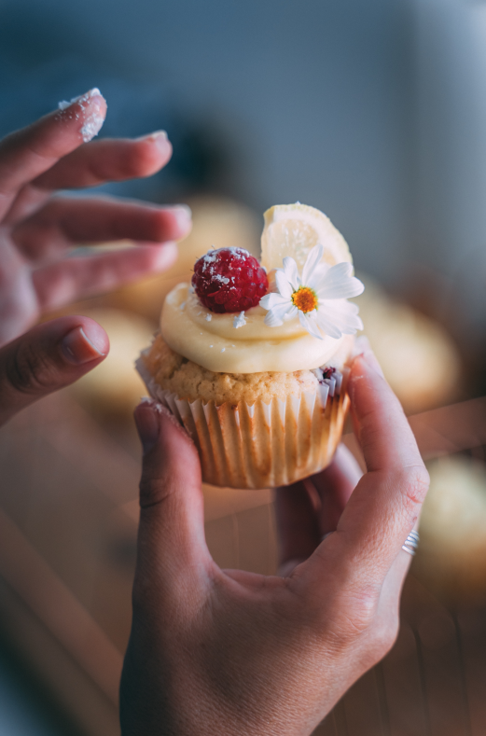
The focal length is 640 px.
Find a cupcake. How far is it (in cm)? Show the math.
Pixel: (260, 352)
Opposite edges: (229, 486), (297, 203)
Size in the image = √((297 - 229)² + (486 - 203)²) = 291 px
Actual size ≈ 8.9 cm
Distance = focal length × actual size / size in the image = 640 × 8.9 / 291 = 19.6 cm
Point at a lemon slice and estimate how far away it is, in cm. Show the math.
Pixel: (299, 236)
Opposite edges: (262, 232), (347, 243)
Size in the image = √((347 - 262)² + (243 - 232)²) = 86 px
Actual size ≈ 2.6 cm
Distance = focal length × actual size / size in the image = 640 × 2.6 / 86 = 19.3 cm
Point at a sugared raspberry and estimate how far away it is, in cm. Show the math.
Pixel: (229, 280)
Opposite edges: (193, 276), (268, 284)
Size in the image = √((268 - 193)² + (284 - 276)²) = 75 px
Actual size ≈ 2.2 cm
Distance = focal length × actual size / size in the image = 640 × 2.2 / 75 = 18.8 cm
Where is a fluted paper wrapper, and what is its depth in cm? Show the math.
Pixel: (259, 435)
Opposite edges: (151, 395), (340, 438)
Size in the image = √((340 - 151)² + (438 - 395)²) = 194 px
Actual size ≈ 6.3 cm
Distance = focal length × actual size / size in the image = 640 × 6.3 / 194 = 20.8 cm
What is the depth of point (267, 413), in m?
0.199
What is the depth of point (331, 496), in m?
0.250
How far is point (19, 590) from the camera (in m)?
0.297
